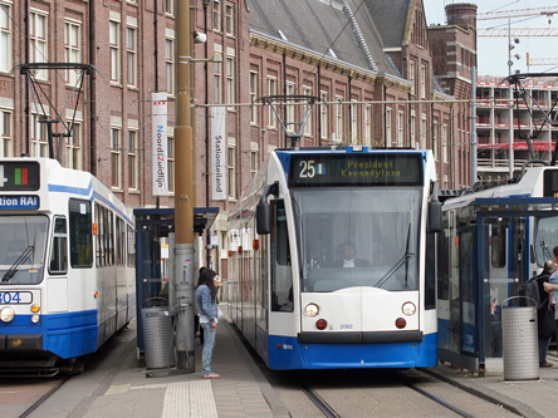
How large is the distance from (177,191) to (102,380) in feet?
10.0

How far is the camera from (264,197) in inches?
634

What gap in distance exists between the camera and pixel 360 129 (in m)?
68.6

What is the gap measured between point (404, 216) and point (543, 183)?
20.6 feet

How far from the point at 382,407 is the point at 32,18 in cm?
3119

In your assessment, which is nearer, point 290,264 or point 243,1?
point 290,264

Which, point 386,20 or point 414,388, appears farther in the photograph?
point 386,20

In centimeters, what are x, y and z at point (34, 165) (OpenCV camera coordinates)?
(-351, -63, 1641)

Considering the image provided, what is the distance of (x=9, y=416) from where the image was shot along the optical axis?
13180 millimetres

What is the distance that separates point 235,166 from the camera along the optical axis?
179ft

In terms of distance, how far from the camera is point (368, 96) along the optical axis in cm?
6944

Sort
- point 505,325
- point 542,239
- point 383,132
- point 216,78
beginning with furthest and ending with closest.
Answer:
1. point 383,132
2. point 216,78
3. point 542,239
4. point 505,325

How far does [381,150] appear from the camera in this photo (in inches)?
594

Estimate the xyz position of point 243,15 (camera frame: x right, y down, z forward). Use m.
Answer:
(-1.71, -9.24, 54.62)

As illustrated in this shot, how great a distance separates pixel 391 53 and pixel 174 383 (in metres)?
62.0

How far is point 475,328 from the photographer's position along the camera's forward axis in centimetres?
1517

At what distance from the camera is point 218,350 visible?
21.5 metres

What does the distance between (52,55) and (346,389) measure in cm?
2959

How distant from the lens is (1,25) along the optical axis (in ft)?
130

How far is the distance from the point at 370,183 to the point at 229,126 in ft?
129

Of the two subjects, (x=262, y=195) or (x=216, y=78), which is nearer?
(x=262, y=195)

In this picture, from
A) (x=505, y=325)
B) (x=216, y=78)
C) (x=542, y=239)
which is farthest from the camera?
(x=216, y=78)

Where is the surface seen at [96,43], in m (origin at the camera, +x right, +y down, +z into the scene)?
(-7.05, -6.40, 44.12)
